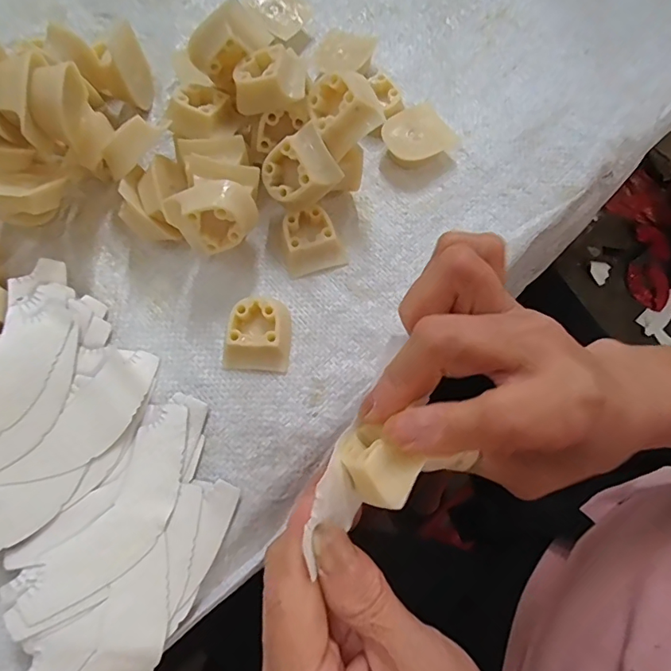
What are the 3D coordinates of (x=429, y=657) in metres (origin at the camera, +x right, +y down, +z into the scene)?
(0.029, 0.099, 0.146)

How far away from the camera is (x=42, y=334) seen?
25.4 centimetres

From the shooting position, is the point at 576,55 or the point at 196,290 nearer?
the point at 196,290

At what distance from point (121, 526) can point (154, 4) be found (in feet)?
1.198

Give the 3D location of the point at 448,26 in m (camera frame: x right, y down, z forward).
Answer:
(0.086, -0.235, 0.362)

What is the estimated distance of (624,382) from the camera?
0.193 metres

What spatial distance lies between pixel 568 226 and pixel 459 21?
0.586 ft

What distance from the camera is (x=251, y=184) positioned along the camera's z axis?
10.87 inches

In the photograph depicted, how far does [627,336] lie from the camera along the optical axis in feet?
3.477

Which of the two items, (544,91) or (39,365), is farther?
(544,91)

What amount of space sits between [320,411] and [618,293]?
1040 millimetres

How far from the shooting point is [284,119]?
28.1cm

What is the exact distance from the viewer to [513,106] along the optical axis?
0.341 metres

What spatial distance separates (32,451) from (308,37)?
0.337 meters

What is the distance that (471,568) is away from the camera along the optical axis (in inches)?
13.31

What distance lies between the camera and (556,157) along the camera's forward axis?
329 mm

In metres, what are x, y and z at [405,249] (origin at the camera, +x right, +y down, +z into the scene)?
(0.046, -0.056, 0.308)

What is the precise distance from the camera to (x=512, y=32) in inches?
14.18

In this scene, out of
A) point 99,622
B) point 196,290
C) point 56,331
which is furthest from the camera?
point 196,290

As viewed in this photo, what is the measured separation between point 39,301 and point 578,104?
37.4cm

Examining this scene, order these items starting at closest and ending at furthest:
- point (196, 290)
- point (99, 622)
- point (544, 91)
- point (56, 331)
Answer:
point (99, 622)
point (56, 331)
point (196, 290)
point (544, 91)

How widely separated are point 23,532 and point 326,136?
26.3cm
